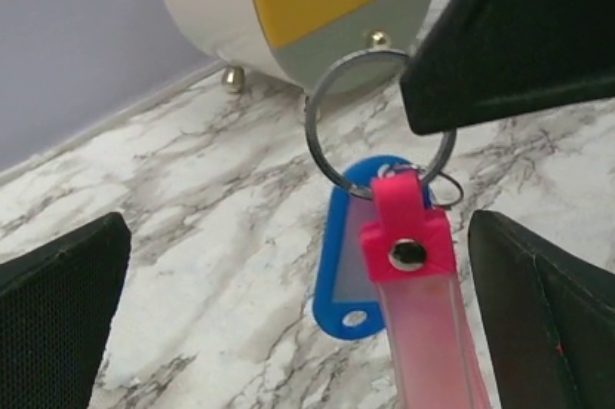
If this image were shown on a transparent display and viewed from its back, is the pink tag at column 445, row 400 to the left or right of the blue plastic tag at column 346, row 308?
Left.
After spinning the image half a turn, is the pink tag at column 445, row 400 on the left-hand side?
Yes.
